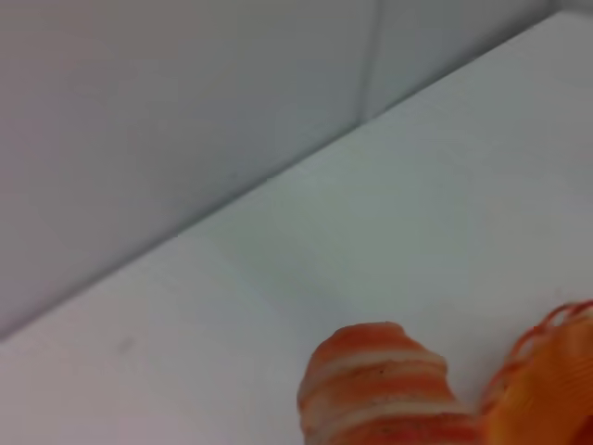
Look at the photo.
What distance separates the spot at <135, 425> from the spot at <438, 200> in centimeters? ~29.8 cm
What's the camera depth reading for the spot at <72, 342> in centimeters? ~38.2 cm
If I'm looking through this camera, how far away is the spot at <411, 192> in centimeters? ~49.2 cm
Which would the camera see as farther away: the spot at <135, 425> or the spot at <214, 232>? the spot at <214, 232>
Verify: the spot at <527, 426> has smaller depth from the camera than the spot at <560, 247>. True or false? true
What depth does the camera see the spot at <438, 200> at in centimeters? ~48.6 cm
